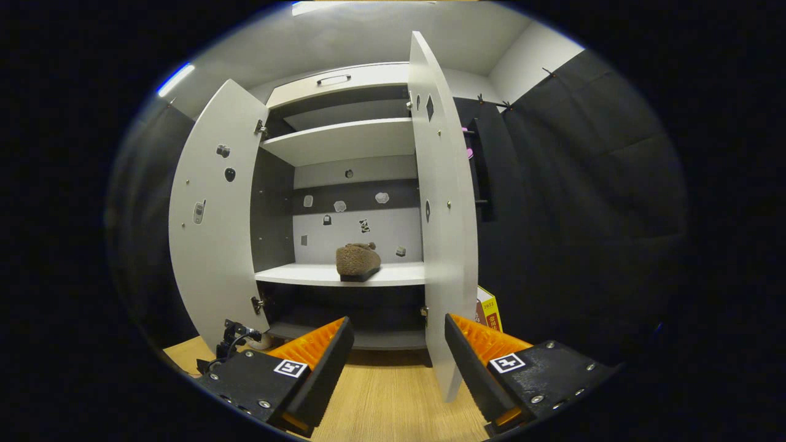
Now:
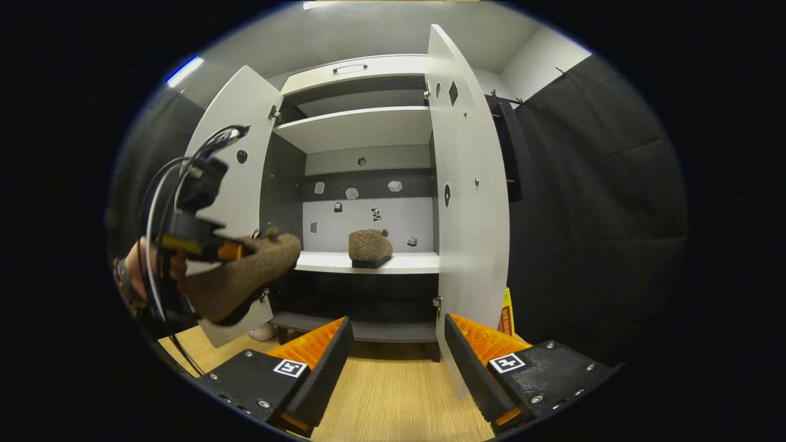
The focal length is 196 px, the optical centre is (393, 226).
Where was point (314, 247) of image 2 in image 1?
[305, 259]
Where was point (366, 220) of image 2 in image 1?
[355, 232]
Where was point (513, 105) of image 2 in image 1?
[500, 109]
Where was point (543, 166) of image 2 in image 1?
[530, 170]
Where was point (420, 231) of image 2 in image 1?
[408, 241]
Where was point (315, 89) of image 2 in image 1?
[301, 102]
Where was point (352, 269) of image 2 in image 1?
[341, 282]
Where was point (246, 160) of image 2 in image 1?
[234, 178]
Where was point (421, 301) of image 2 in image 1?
[412, 309]
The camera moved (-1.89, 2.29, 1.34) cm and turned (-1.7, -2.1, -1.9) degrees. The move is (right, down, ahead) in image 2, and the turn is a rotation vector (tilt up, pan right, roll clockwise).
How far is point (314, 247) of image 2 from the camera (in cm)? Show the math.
In image 1: (305, 259)
Lens distortion: too large to triangulate
Estimated depth: about 73.4 cm
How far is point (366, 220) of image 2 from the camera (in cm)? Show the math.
In image 1: (355, 232)
Lens distortion: small
With the camera's turn undone = (355, 232) rotated by (1.7, 2.1, 1.9) degrees = (362, 225)
Disparity in y = 225 - 220 = 5 px, too small to triangulate
Estimated depth: about 72.2 cm
